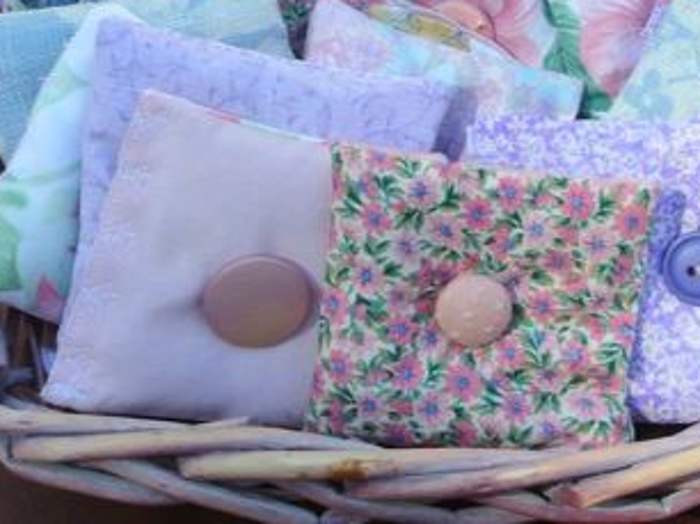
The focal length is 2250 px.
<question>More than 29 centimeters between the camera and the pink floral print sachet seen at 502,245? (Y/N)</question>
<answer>Y</answer>
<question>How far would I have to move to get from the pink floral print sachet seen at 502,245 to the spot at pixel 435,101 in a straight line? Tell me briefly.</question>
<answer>Estimated: 5.6 centimeters.</answer>
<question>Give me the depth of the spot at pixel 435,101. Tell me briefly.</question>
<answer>Approximately 66.6 centimeters.</answer>
